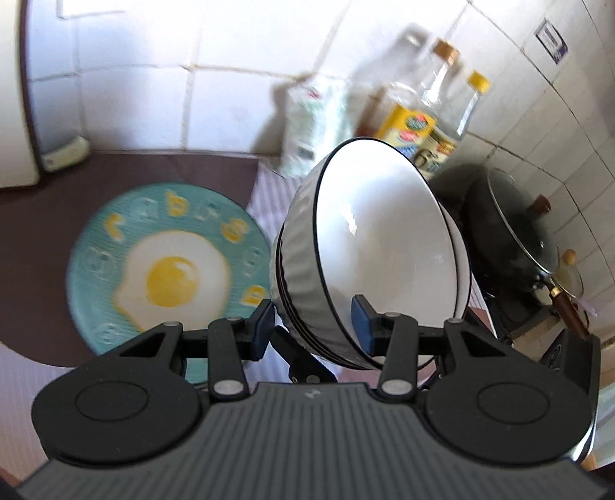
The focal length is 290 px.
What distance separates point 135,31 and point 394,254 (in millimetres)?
341

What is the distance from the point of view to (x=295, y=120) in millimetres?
356

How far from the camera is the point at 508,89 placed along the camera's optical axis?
371 millimetres

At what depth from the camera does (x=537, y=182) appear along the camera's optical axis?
702 millimetres

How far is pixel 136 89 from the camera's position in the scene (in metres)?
0.270

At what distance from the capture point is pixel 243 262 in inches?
11.28

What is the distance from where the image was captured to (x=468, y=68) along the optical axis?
1.087 ft

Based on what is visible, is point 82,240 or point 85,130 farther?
point 85,130

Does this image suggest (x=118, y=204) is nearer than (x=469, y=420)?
No

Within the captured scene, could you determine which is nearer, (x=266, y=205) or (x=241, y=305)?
(x=241, y=305)

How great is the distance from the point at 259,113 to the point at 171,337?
0.349 metres

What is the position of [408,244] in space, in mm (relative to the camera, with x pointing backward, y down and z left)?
(-196, 4, -70)

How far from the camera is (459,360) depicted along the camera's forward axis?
0.067 m

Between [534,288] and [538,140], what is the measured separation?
381 mm

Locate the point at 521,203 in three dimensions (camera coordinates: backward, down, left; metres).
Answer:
(-0.457, -0.072, -0.426)

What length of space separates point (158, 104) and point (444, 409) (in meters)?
0.399

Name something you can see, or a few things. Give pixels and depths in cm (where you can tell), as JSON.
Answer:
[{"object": "glass lid", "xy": [514, 229]}, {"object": "brown mat", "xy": [39, 239]}, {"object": "teal plate", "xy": [169, 262], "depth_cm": 26.8}, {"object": "white packet", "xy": [315, 119], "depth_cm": 34.9}]

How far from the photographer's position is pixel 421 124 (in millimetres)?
345
